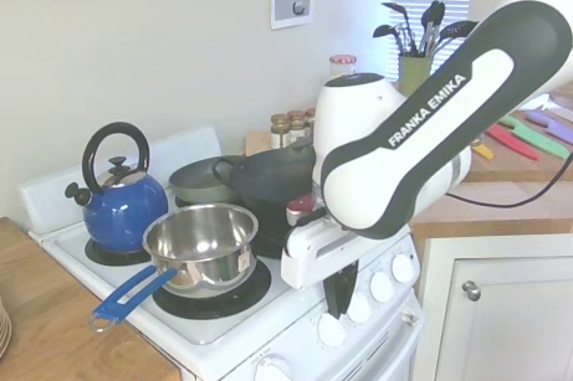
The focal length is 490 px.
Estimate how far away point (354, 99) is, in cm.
53.3
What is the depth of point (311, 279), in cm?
61.0
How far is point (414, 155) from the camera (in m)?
0.411
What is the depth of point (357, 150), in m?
0.448
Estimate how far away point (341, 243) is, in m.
0.626
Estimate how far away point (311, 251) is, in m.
0.591
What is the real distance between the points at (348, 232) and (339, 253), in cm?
3.0
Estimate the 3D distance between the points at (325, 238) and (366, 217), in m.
0.153
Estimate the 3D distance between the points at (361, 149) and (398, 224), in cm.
7.7
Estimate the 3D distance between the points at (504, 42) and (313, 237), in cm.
30.7
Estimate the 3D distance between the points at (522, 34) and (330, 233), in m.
0.323
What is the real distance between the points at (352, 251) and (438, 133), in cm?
28.5
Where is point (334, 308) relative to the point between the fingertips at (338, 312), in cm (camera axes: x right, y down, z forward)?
-0.9, -1.0, -1.5
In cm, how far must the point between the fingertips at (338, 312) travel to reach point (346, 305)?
2.0
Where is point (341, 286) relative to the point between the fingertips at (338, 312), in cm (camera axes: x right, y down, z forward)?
-0.6, -4.7, -3.9
